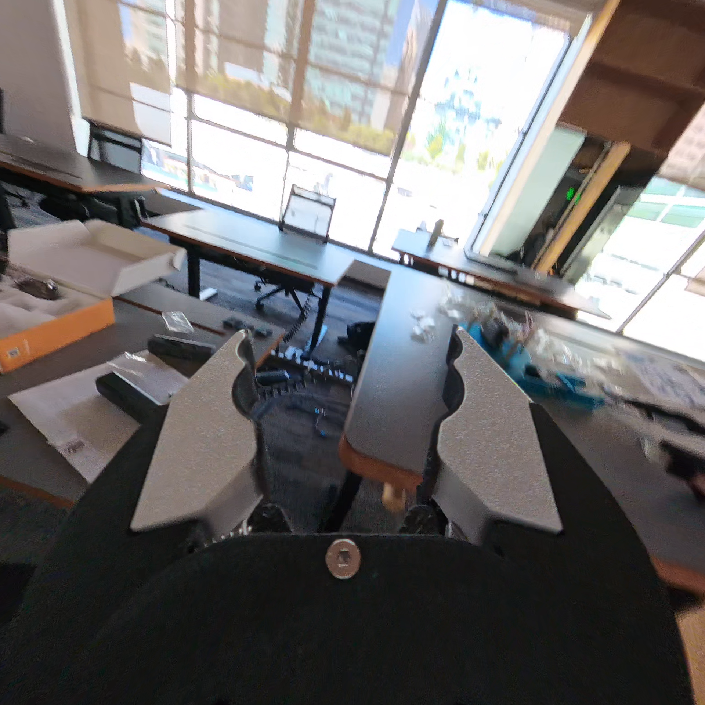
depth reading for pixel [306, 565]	5 cm.
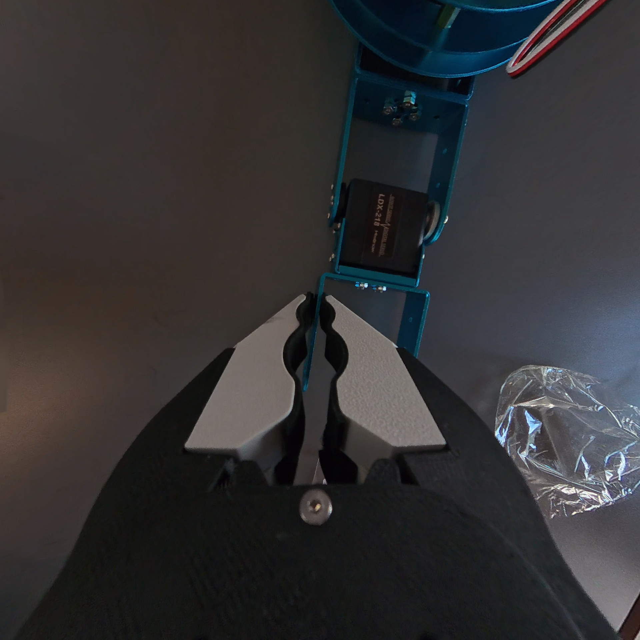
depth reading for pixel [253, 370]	9 cm.
